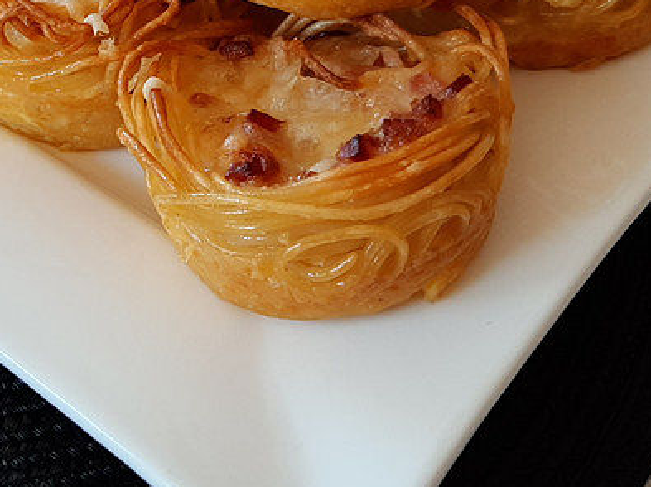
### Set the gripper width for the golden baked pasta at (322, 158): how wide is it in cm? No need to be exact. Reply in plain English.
7 centimeters or so.

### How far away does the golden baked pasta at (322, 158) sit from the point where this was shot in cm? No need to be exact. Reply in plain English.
I'd say 34 centimeters.

